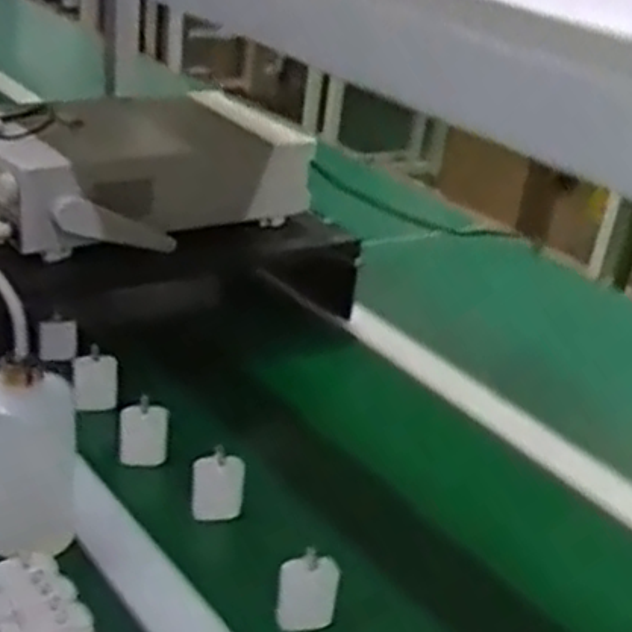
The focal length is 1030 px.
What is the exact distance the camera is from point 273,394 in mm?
1103

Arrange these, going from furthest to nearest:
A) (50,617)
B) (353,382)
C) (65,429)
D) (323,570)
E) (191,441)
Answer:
(353,382)
(191,441)
(65,429)
(323,570)
(50,617)

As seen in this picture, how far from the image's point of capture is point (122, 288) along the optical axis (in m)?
1.073

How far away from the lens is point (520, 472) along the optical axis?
1.031m

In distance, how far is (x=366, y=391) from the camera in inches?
42.25

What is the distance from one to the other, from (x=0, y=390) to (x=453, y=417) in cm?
48.5

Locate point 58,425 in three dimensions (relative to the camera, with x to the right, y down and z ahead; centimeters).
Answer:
(-21.2, 9.0, 84.0)

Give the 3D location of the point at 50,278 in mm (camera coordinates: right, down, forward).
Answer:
(-265, -37, 1036)

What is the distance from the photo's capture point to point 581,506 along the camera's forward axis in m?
1.032

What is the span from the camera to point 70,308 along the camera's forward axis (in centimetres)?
108.3

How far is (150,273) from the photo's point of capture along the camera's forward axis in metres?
1.088

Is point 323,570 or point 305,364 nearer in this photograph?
point 323,570

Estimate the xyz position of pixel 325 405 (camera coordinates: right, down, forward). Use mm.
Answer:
(10, 95, 1078)

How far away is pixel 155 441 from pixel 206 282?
242 mm

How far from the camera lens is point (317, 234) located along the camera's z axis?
119.8cm

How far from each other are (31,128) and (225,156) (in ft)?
0.651

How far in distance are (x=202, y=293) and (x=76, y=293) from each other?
0.477 ft

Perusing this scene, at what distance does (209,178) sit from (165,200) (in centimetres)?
5.3

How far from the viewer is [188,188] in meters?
1.101

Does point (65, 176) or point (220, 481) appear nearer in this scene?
point (220, 481)

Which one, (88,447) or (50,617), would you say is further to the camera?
(88,447)

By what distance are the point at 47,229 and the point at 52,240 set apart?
0.011 meters

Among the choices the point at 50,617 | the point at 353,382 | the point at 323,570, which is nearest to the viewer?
the point at 50,617
